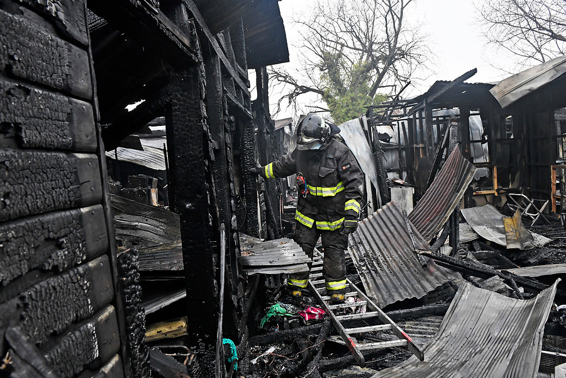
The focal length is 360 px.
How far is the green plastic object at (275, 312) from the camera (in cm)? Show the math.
Opposite edges: (259, 327), (291, 314)
Real size ~ 40.8 cm
Apparent size = sqrt((291 - 259)**2 + (327 - 314)**2) = 35 px
Depth = focal length * real size / apparent size = 360 * 40.8 / 35 = 419.7 cm
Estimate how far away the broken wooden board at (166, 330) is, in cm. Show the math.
Opposite edges: (145, 335), (187, 325)
Real size ~ 36.1 cm
Apparent size = sqrt((187 - 145)**2 + (335 - 325)**2) = 43 px
Depth = focal length * real size / apparent size = 360 * 36.1 / 43 = 302.2 cm
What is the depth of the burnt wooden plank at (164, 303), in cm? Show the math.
Opposite edges: (144, 309), (186, 293)
Real size ~ 38.9 cm
Apparent size = sqrt((186 - 144)**2 + (309 - 293)**2) = 45 px
Depth = focal length * real size / apparent size = 360 * 38.9 / 45 = 311.2 cm
